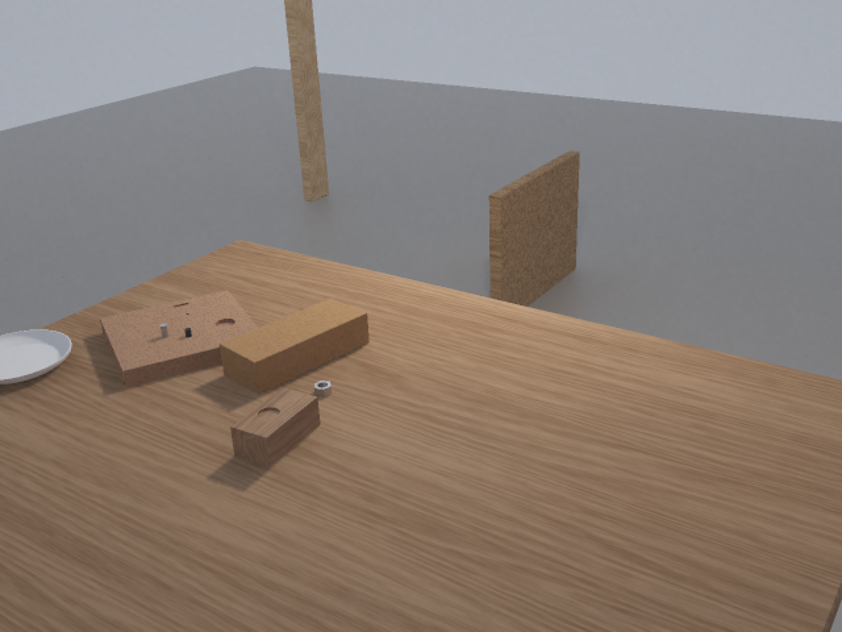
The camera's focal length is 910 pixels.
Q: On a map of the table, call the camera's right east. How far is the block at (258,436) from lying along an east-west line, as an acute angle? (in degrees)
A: 61°
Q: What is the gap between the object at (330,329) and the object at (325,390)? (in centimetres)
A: 4.4 cm
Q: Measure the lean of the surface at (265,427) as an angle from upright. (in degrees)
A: 89°
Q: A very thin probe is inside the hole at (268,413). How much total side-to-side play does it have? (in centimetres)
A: 2.4 cm
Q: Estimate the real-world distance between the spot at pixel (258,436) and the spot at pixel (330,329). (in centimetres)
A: 23.4 cm
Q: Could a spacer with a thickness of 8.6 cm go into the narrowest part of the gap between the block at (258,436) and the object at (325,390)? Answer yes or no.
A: no
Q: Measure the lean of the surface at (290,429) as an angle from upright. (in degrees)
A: 1°
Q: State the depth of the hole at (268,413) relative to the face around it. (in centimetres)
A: 0.3 cm
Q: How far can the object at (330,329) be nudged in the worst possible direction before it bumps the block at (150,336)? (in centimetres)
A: 1.0 cm
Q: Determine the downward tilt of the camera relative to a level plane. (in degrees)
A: 26°
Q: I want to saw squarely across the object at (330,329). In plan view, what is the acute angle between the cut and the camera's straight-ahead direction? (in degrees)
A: 45°
